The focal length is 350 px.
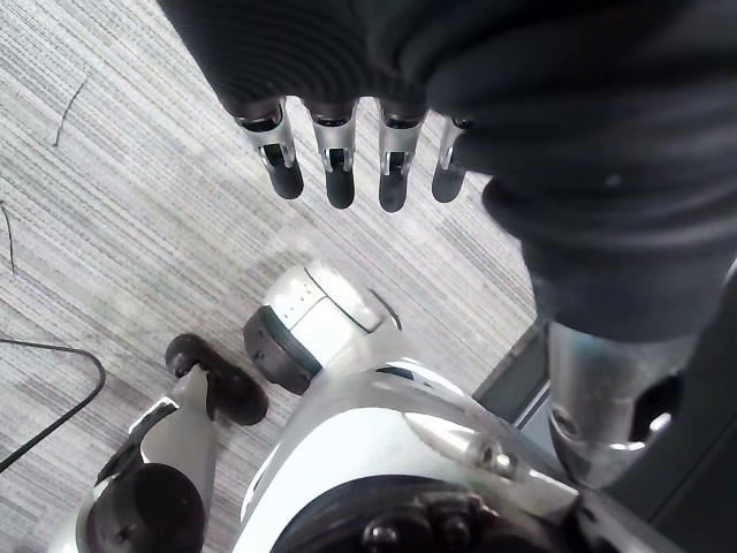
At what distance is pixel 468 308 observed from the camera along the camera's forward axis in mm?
613

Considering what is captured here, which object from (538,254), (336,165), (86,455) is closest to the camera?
(538,254)

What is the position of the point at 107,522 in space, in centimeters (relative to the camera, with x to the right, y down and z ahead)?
(-19.6, 16.9, 24.9)

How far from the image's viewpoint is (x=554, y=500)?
0.091m

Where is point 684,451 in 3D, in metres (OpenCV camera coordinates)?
(0.474, 0.255, 0.543)

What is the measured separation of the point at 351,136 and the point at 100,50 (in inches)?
21.19

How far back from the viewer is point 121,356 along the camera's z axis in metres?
0.516

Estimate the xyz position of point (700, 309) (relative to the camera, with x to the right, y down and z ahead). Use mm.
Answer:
(59, 4, 65)

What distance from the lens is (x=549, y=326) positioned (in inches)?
3.16

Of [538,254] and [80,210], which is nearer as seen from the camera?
[538,254]

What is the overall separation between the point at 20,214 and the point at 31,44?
22.5 centimetres

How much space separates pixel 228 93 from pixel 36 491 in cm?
73.0

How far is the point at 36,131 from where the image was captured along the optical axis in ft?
1.513

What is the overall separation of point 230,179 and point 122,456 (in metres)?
0.372

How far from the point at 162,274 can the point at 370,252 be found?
0.310 meters

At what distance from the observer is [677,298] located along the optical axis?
6.3 cm

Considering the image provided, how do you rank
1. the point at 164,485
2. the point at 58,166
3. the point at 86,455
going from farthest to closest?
the point at 86,455, the point at 58,166, the point at 164,485

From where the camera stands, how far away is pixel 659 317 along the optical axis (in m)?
0.066

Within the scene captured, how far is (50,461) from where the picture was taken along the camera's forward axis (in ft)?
1.685

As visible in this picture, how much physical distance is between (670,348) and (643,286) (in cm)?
1.9

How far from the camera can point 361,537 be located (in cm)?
7.9

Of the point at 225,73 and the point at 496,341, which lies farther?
the point at 496,341

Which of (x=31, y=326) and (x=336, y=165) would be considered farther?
(x=31, y=326)
